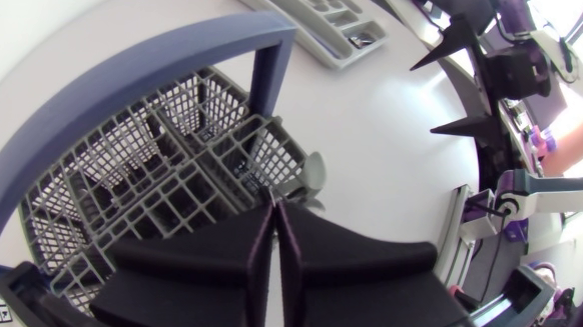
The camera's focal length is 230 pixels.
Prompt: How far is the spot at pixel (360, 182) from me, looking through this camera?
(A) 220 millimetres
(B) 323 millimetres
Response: B

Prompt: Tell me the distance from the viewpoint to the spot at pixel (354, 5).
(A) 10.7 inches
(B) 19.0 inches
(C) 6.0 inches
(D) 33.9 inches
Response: B

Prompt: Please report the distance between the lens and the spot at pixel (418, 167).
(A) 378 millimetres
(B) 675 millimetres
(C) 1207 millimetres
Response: A

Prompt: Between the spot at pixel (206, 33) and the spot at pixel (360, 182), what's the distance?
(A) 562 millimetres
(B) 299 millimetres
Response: B

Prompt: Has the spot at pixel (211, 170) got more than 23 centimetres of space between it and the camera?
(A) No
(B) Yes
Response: A

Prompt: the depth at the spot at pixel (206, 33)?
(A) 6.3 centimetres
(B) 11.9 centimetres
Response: A

